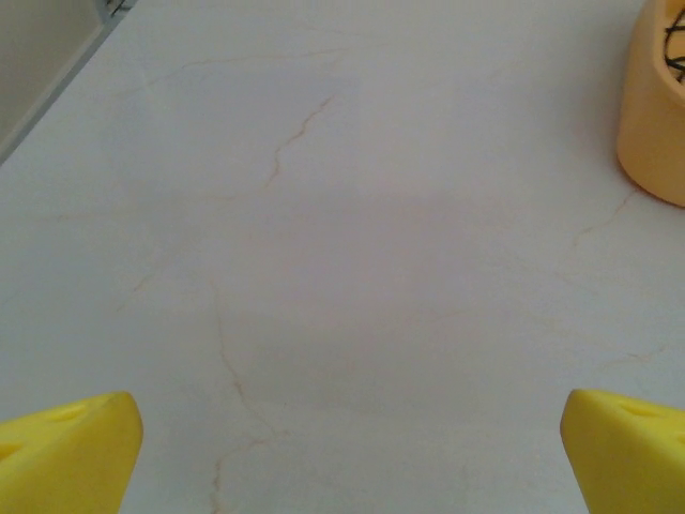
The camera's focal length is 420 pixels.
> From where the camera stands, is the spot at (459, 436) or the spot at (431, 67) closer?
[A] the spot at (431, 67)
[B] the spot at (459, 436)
[B] the spot at (459, 436)
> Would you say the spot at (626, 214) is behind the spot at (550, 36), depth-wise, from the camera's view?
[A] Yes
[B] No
[B] No
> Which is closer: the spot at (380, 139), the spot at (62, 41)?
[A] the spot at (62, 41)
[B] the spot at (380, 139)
[B] the spot at (380, 139)
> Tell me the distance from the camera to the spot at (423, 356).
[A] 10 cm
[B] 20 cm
[B] 20 cm
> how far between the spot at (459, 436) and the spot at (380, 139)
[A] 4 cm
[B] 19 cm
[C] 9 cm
[B] 19 cm
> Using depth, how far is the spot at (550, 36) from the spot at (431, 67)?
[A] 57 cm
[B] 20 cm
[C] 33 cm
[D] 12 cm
[D] 12 cm
